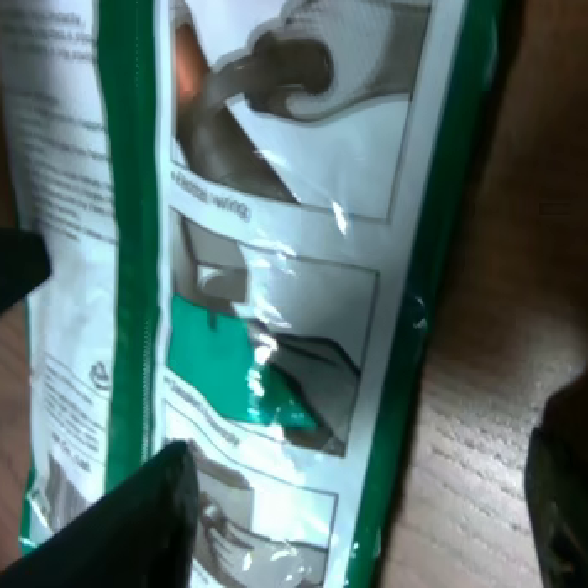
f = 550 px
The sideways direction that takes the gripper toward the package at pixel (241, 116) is left.
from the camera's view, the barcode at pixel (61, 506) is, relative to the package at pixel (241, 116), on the left.
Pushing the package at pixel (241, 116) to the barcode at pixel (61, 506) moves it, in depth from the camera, farther
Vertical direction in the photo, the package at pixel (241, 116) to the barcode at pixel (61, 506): down.
